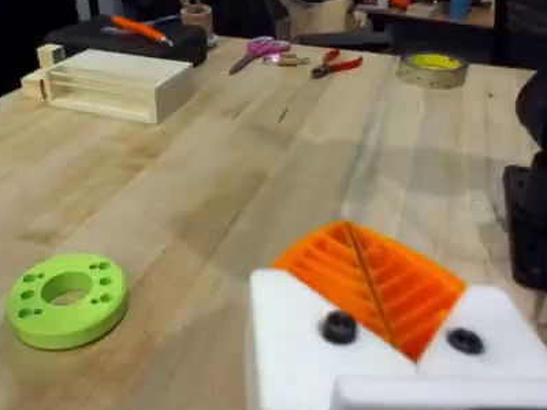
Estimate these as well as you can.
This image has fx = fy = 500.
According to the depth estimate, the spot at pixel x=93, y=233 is 45.7 cm from the camera.
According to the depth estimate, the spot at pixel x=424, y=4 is 203.4 cm from the camera.
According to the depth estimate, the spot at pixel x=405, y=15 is 192.6 cm from the camera.
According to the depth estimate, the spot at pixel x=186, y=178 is 54.7 cm from the camera.
